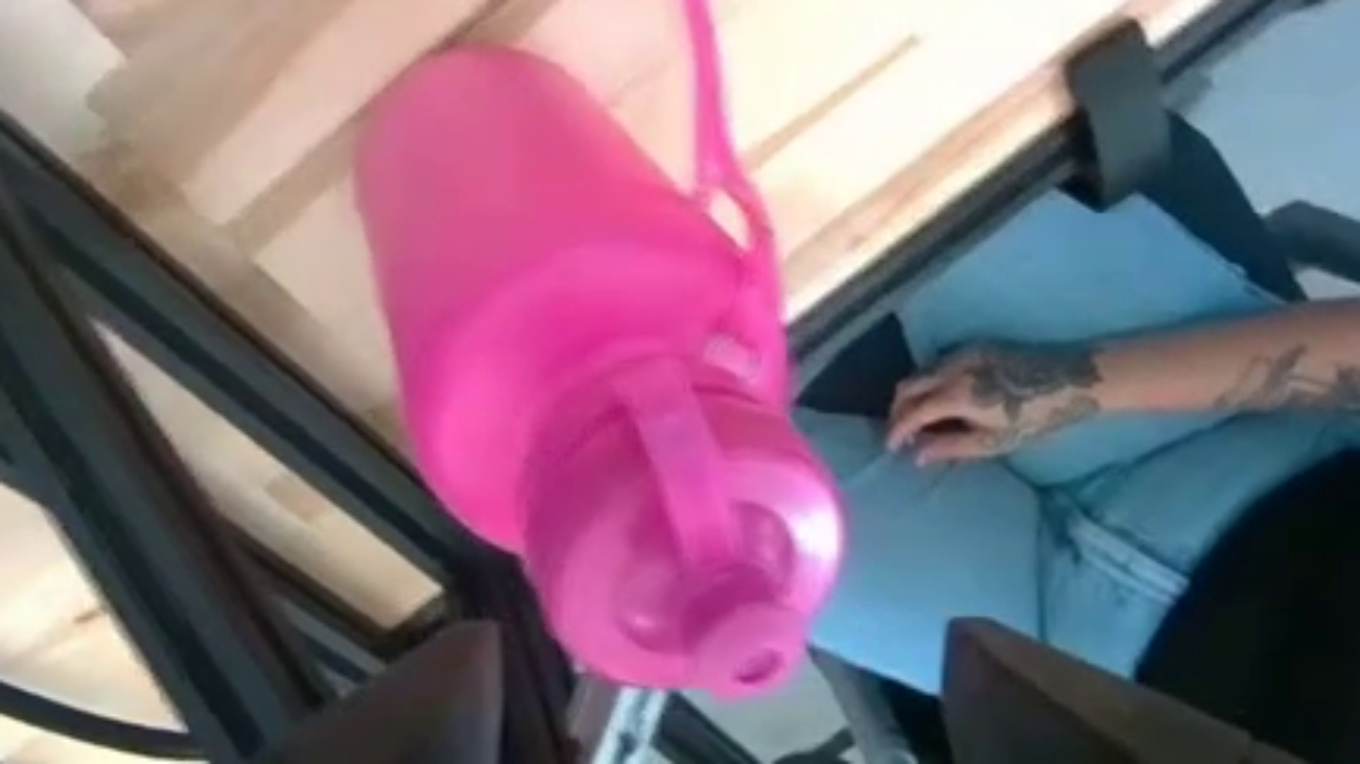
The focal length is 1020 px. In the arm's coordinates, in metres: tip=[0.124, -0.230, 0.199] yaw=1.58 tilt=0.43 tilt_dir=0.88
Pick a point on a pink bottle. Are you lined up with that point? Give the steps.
Pink bottle: pixel (584, 308)
Where the gripper would land: (618, 462)
Offset right in the image ≈ 0.007 m (measured in the arm's xy plane; from this camera angle, the point appears left of the landing spot)
Offset up in the image ≈ 0.004 m
Image right, in the arm's axes = (cos(yaw), sin(yaw)) = (cos(1.58), sin(1.58)) = (-0.009, 1.000)
Image up, in the arm's axes = (-sin(yaw), cos(yaw)) = (-1.000, -0.009)
Move = offset right × image right + offset up × image up = 0.007 × (-0.009, 1.000) + 0.004 × (-1.000, -0.009) = (-0.004, 0.007) m
Goal = tip + move = (0.124, -0.230) + (-0.004, 0.007) = (0.120, -0.223) m
Distance to move = √((-0.004)² + 0.007²) = 0.008 m
Lined up (within 0.02 m)? 0.008 < 0.02, so yes
